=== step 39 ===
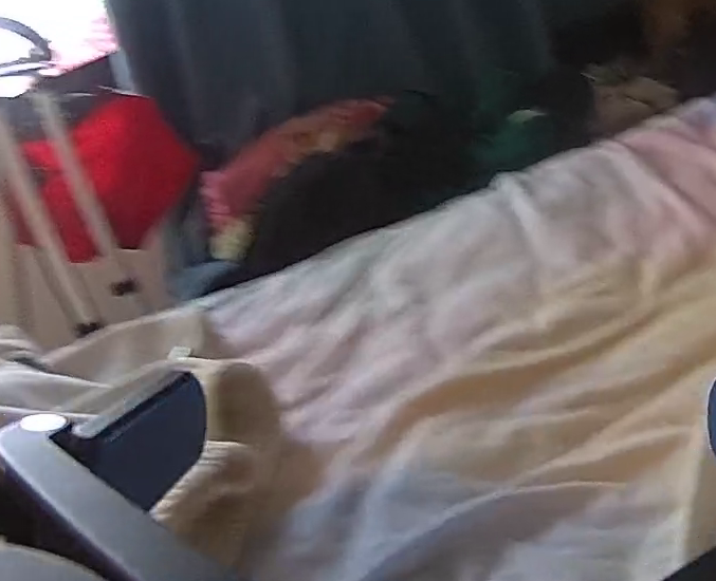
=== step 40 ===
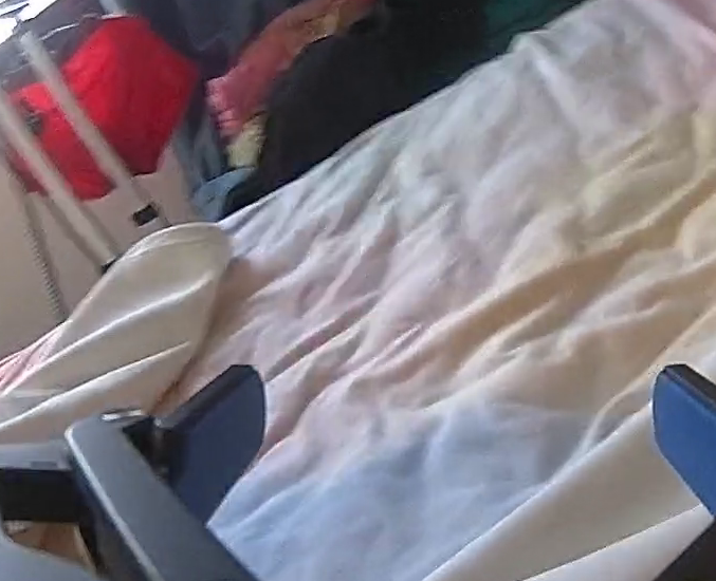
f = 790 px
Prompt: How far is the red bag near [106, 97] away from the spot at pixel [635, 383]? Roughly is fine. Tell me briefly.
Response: Roughly 1172 mm in a straight line.

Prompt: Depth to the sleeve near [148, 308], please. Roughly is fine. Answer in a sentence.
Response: The depth is 574 mm.

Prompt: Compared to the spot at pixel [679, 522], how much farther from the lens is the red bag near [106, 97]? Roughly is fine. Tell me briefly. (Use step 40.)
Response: 1041 mm.

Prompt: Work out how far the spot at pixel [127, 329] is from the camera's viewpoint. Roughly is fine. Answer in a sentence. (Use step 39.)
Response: It's 730 mm away.

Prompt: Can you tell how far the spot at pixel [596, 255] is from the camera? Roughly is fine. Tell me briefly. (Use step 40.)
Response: Roughly 402 mm from the viewpoint.

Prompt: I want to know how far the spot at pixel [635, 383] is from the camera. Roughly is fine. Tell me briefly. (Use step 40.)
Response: Roughly 324 mm from the viewpoint.

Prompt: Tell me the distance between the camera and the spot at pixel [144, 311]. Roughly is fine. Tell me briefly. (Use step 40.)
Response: Close to 574 mm.

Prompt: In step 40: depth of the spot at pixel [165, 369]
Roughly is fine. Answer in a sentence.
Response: It's 530 mm away.

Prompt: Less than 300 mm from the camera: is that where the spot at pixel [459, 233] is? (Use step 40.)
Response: no

